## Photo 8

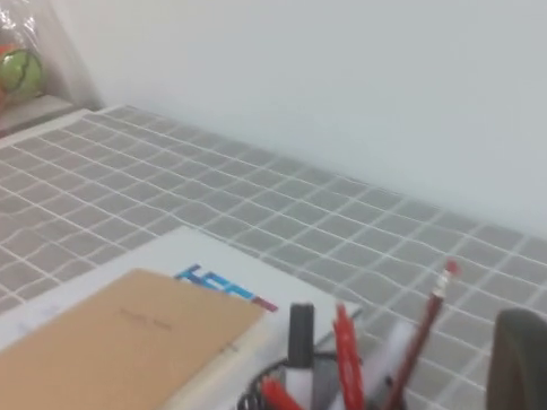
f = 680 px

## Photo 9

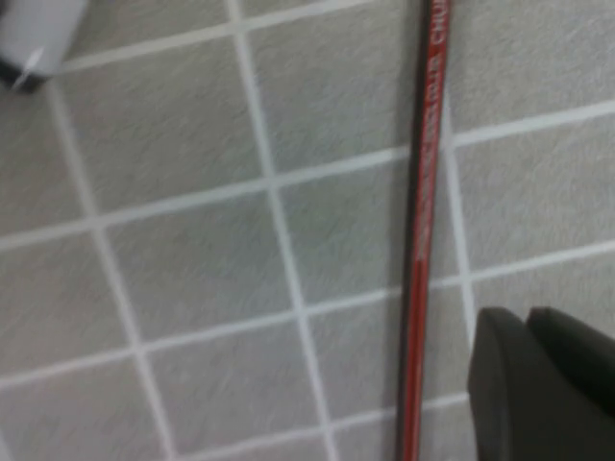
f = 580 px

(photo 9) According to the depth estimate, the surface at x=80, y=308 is one hundred seventy-seven millimetres from the camera.
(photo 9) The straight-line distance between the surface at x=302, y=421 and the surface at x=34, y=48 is one hundred thirty-six millimetres.
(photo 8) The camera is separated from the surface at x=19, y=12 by one thousand one hundred seventy millimetres.
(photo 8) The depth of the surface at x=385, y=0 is seven hundred five millimetres.
